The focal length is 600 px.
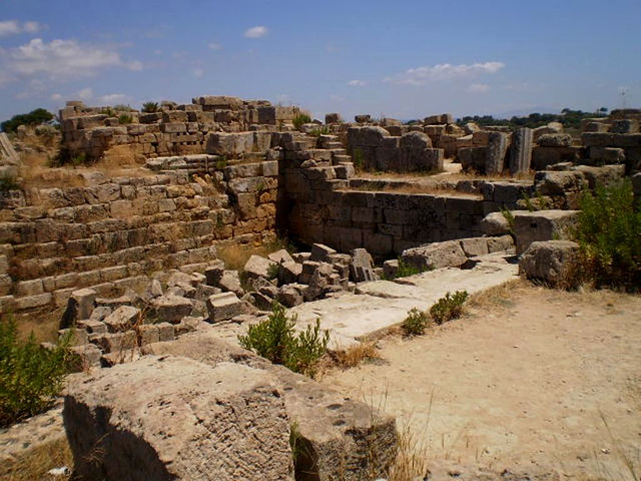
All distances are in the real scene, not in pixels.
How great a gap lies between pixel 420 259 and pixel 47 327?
578 cm

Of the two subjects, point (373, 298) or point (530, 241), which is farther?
point (530, 241)

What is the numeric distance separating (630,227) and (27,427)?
20.8 feet

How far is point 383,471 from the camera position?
3.23 meters

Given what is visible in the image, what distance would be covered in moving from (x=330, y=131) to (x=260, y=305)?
8.79 meters

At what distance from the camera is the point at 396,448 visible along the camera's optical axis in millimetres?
3320

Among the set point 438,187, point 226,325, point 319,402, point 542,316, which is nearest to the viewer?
point 319,402

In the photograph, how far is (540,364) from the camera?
4.91m

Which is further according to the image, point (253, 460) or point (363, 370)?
point (363, 370)

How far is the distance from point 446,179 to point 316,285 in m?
5.55

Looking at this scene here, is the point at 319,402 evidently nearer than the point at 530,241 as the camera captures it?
Yes

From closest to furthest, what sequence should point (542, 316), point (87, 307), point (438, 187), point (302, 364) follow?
1. point (302, 364)
2. point (542, 316)
3. point (87, 307)
4. point (438, 187)

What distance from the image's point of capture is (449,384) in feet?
15.2

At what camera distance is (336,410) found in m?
3.35

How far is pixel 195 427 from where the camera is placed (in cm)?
257

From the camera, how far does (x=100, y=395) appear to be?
10.2ft

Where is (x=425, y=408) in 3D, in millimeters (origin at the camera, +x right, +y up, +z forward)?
(740, -1185, 4219)

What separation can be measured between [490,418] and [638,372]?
1455mm

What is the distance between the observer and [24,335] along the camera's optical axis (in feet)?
28.9

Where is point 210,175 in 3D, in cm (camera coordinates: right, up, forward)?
(-239, 141, 1301)

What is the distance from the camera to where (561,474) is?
3211 millimetres

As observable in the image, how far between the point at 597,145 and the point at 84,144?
11.4 m

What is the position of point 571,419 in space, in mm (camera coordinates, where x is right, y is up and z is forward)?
(1655, -1179, 3938)
